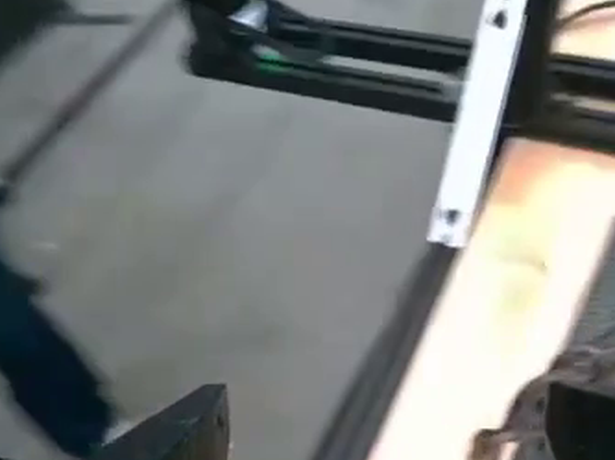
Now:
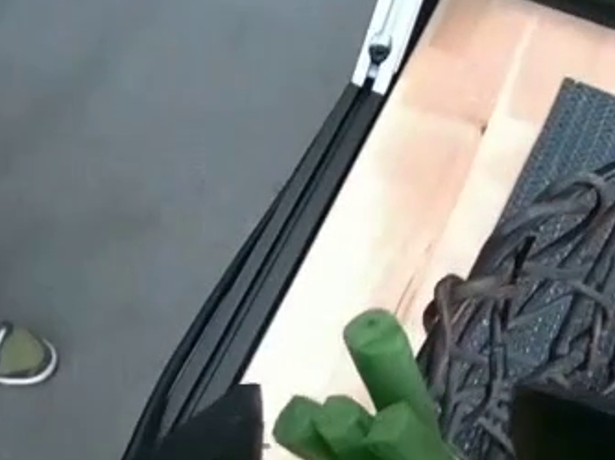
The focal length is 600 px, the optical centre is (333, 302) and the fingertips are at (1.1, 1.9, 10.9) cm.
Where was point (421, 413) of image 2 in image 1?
out of view
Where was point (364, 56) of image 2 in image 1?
[438, 218]
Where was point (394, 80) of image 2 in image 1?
[466, 234]
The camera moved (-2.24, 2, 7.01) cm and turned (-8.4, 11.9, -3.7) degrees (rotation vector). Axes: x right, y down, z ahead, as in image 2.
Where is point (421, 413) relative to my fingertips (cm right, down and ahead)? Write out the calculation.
In image 1: out of view, so can't triangulate
Depth by eye: about 11.0 cm
Right of the camera = (x - centre x) * depth / focal length = (421 - 333) * 11.0 / 600 = 1.6 cm
Down from the camera = (y - centre y) * depth / focal length = (413 - 302) * 11.0 / 600 = 2.0 cm
From the fingertips = (right, down, depth) - fingertips = (1.6, 2.0, 11.0) - (1.1, 1.9, 10.9) = (0.5, 0.1, 0.1) cm
Between the fingers? yes
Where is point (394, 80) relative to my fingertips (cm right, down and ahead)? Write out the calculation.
In image 1: (466, 234)
Lens distortion: small
Corrected for the turn = (466, 234) rotated by (8.4, -11.9, 3.7) degrees = (348, 150)
Parallax in y = 150 - 80 = 70 px
Pixels from centre = 150 - 302 = -152 px
Depth = (focal length * move down - pixels from centre * move ahead) / parallax = (600 * 2 - (-152) * 7.01) / 70 = (1200 - (-1065.52)) / 70 = 2265.52 / 70 = 32.4 cm
Right of the camera = (x - centre x) * depth / focal length = (394 - 333) * 32.4 / 600 = 3.3 cm
Down from the camera = (y - centre y) * depth / focal length = (80 - 302) * 32.4 / 600 = -12.0 cm
From the fingertips = (right, down, depth) - fingertips = (3.3, -12.0, 32.4) - (1.1, 1.9, 10.9) = (2.2, -13.9, 21.5) cm
Between the fingers? no
